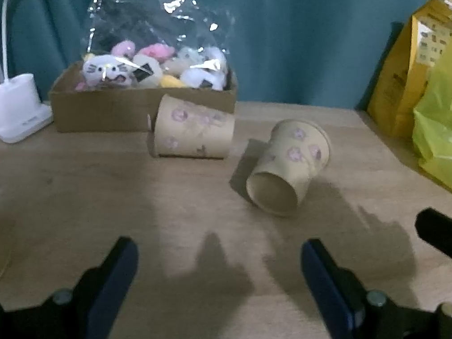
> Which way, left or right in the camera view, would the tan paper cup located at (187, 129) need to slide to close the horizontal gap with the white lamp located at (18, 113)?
left
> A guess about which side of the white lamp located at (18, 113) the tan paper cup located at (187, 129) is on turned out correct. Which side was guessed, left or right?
right
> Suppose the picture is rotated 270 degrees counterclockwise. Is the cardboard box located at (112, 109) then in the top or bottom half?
top
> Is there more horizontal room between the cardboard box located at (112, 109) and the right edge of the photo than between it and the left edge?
yes
